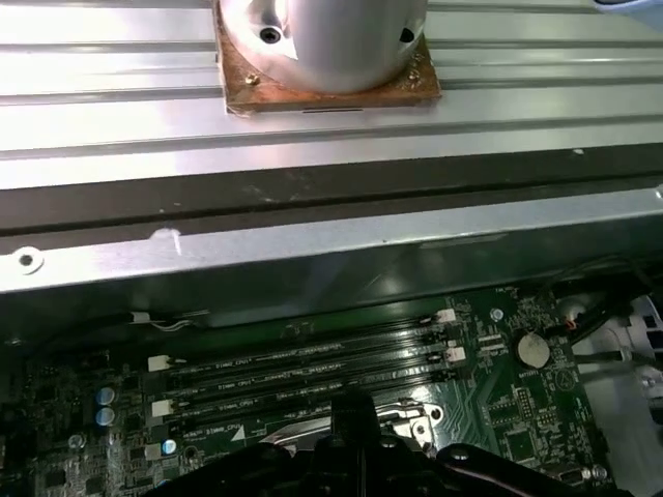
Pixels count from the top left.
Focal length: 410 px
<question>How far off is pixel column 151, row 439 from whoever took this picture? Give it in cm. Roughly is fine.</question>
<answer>19 centimeters</answer>
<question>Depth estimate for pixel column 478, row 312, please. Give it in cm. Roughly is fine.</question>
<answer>24 centimeters</answer>
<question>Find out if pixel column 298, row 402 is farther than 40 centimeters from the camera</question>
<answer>No</answer>
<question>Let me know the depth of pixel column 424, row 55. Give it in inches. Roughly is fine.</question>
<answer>12 inches</answer>
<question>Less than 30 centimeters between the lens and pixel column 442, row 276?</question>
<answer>Yes</answer>
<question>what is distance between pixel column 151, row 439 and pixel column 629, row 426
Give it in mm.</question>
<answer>279 millimeters</answer>
